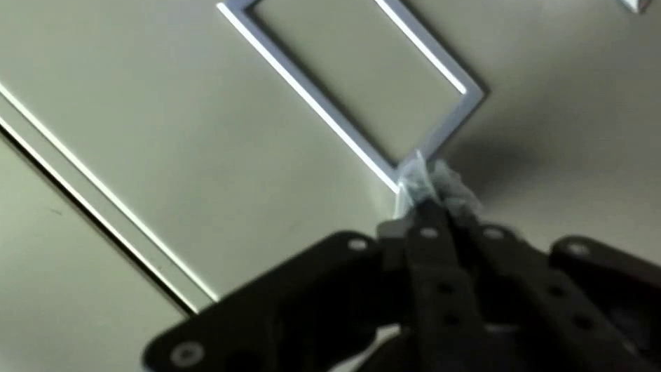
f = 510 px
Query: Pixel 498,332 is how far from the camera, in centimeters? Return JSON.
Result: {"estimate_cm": 9.8}
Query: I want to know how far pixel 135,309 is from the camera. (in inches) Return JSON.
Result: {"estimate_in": 8.3}
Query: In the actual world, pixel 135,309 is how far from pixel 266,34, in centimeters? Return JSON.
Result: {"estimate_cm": 12.9}
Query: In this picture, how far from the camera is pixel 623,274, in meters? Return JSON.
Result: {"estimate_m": 0.110}
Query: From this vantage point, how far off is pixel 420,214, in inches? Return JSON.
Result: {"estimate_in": 5.7}
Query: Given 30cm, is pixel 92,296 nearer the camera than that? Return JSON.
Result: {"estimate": true}
